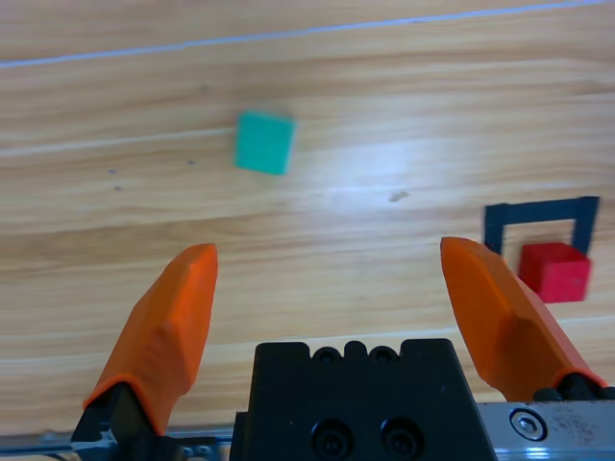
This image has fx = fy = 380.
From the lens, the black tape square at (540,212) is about 339mm away.
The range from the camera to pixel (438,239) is 350mm.
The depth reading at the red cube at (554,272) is 316mm.
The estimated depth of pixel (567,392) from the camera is 79mm.
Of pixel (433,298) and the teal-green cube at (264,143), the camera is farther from pixel (433,298).
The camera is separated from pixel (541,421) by 68mm.
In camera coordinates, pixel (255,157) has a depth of 282mm.
